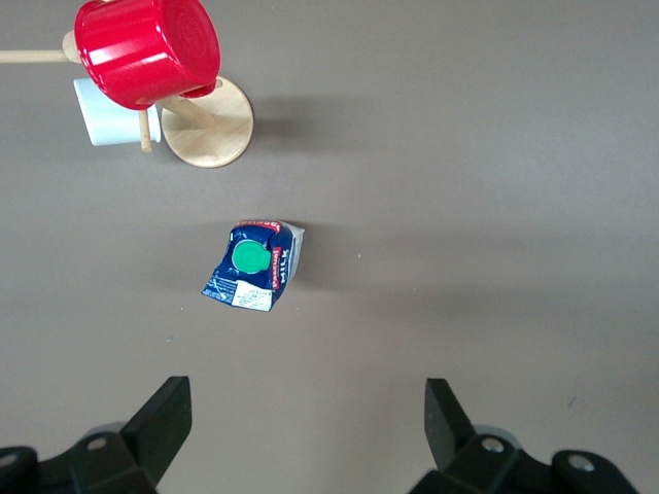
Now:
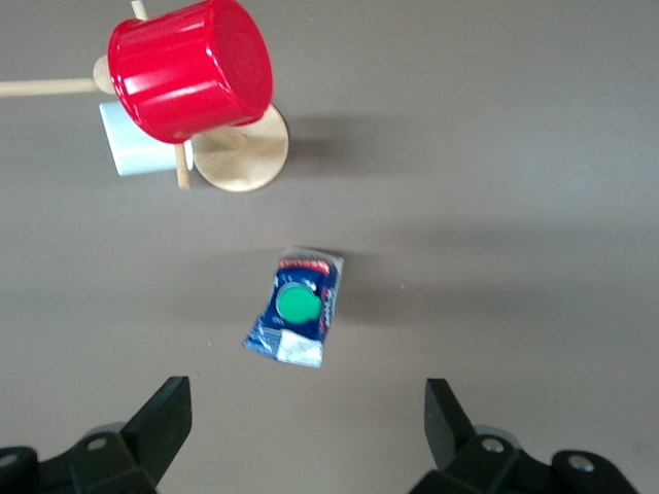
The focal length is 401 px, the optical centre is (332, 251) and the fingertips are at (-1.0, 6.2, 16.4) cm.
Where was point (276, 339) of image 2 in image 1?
[232, 288]
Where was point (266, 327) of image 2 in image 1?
[223, 278]
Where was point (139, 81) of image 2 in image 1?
[102, 54]
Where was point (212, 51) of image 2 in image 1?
[161, 28]
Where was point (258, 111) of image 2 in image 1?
[207, 81]
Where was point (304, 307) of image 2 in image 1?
[256, 259]
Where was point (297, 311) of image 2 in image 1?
[249, 263]
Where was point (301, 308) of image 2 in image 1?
[253, 260]
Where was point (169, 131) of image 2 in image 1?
[130, 97]
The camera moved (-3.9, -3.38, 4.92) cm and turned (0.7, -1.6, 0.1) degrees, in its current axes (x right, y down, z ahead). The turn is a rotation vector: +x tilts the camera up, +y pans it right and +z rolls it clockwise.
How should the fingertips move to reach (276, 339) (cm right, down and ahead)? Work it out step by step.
Same point in image 1: (232, 288)
Lens distortion: small
Corrected for the turn = (232, 288) rotated by (-0.7, 1.6, -0.1) degrees = (244, 293)
Disparity in y = 293 - 339 = -46 px
Pixels from centre = 293 - 251 = 42 px
Depth = (focal length * move down - pixels from centre * move ahead) / disparity = (401 * (-3.38) - 42 * 4.92) / (-46) = (-1355.38 - 206.64) / (-46) = -1562.02 / (-46) = 34.0 cm
Right of the camera = (x - centre x) * depth / focal length = (276 - 332) * 34.0 / 401 = -4.7 cm
Down from the camera = (y - centre y) * depth / focal length = (339 - 251) * 34.0 / 401 = 7.5 cm
From the fingertips = (right, down, depth) - fingertips = (-4.7, 7.5, 34.0) - (-1.0, 6.2, 16.4) = (-3.7, 1.3, 17.6) cm
Between the fingers? no
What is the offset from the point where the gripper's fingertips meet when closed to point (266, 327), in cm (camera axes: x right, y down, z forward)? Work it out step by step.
Same point in image 1: (223, 278)
Lens distortion: small
Corrected for the turn = (223, 278) rotated by (-0.7, 1.6, -0.1) degrees = (235, 283)
Disparity in y = 283 - 327 = -44 px
Pixels from centre = 283 - 251 = 32 px
Depth = (focal length * move down - pixels from centre * move ahead) / disparity = (401 * (-3.38) - 32 * 4.92) / (-44) = (-1355.38 - 157.44) / (-44) = -1512.82 / (-44) = 34.4 cm
Right of the camera = (x - centre x) * depth / focal length = (266 - 332) * 34.4 / 401 = -5.7 cm
Down from the camera = (y - centre y) * depth / focal length = (327 - 251) * 34.4 / 401 = 6.5 cm
From the fingertips = (right, down, depth) - fingertips = (-5.7, 6.5, 34.4) - (-1.0, 6.2, 16.4) = (-4.7, 0.3, 18.0) cm
Between the fingers? no
